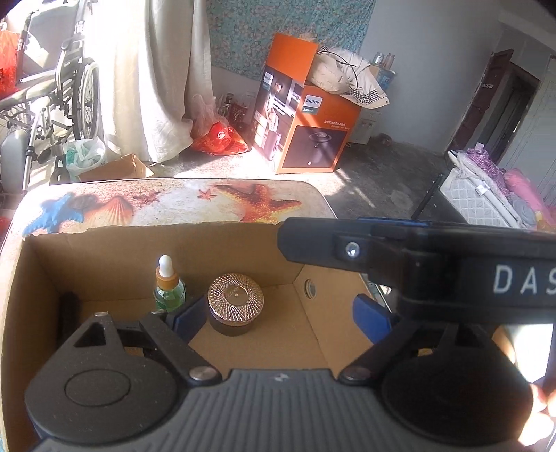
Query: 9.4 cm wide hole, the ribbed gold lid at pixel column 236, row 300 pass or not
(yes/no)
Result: yes
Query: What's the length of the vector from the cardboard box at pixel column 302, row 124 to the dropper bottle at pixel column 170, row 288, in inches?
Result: Going straight from the cardboard box at pixel column 302, row 124 to the dropper bottle at pixel column 170, row 288 covers 47.3 in.
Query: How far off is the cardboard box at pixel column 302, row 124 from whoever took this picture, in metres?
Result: The cardboard box at pixel column 302, row 124 sits 1.227 m from the camera.
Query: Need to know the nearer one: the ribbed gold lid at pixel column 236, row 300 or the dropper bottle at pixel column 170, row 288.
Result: Between the ribbed gold lid at pixel column 236, row 300 and the dropper bottle at pixel column 170, row 288, the one more in the foreground is the dropper bottle.
